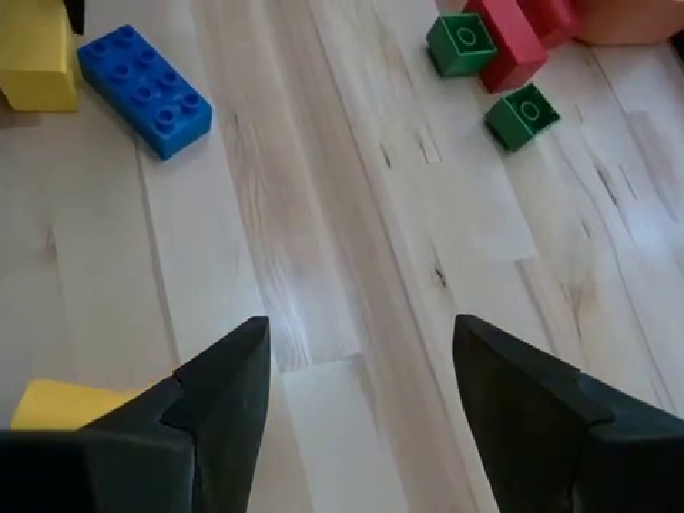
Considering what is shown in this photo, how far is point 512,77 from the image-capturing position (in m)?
0.312

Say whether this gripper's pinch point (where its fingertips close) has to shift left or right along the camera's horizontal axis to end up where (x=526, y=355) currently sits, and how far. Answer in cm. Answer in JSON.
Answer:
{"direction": "right", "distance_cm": 2.8}

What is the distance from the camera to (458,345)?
0.333 feet

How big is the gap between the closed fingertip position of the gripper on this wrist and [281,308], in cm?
12.4

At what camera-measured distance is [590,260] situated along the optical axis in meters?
0.303

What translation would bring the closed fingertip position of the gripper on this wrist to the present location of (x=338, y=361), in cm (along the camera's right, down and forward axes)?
(-0.6, 3.3, 11.9)

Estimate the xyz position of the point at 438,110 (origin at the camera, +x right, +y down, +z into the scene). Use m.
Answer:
(0.062, -0.095, 0.304)

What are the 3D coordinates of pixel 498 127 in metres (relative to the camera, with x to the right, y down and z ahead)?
(0.101, -0.084, 0.305)

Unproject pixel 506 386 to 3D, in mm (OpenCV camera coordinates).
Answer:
(28, 22, 79)

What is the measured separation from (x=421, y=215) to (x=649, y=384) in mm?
171

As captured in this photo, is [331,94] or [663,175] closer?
[331,94]

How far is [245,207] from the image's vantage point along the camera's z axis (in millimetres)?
240

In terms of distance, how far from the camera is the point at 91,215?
0.213 metres

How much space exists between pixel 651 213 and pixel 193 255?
314 mm

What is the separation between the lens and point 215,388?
0.070 m

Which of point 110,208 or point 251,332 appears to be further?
point 110,208

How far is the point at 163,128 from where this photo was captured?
0.716 feet

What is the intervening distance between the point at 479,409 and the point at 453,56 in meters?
0.262

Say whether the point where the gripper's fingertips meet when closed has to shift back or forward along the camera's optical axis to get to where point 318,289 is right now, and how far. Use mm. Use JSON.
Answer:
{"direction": "forward", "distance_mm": 128}

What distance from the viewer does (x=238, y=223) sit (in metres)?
0.235

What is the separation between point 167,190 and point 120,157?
0.094ft

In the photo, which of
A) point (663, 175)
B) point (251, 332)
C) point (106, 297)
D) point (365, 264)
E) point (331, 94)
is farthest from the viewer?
point (663, 175)

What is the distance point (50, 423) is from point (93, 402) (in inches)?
0.60

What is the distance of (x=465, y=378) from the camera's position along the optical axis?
0.319ft

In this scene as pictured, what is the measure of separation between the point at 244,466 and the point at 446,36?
29.2cm

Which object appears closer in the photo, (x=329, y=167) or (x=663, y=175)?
(x=329, y=167)

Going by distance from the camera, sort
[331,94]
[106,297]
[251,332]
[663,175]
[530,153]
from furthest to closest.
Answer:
1. [663,175]
2. [530,153]
3. [331,94]
4. [106,297]
5. [251,332]
